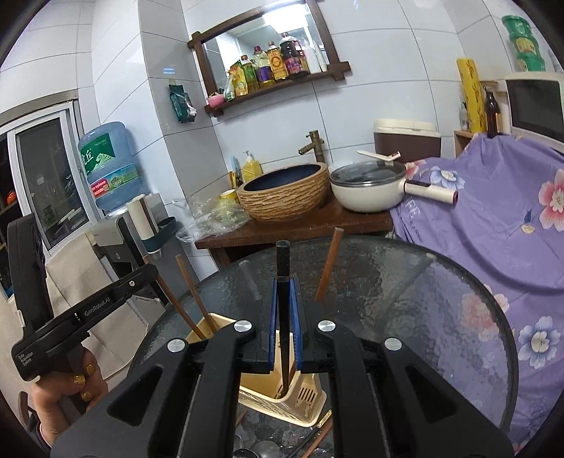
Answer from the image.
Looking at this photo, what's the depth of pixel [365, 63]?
75.5 cm.

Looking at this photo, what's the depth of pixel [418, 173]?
61.7 cm.

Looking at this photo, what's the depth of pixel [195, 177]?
95.5 cm.

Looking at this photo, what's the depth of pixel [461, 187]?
48.0 cm.

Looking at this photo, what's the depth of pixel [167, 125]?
78.5 cm.

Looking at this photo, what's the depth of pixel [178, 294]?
96.4 cm.

